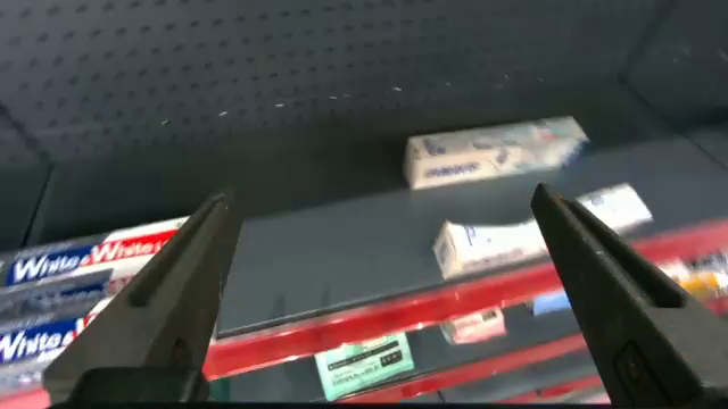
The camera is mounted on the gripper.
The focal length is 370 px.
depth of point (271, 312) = 36 centimeters.
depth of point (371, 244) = 42 centimeters.
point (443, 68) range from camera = 54 centimeters.
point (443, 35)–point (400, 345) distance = 53 centimeters.
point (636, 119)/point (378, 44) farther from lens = Point (636, 119).
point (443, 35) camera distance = 51 centimeters.
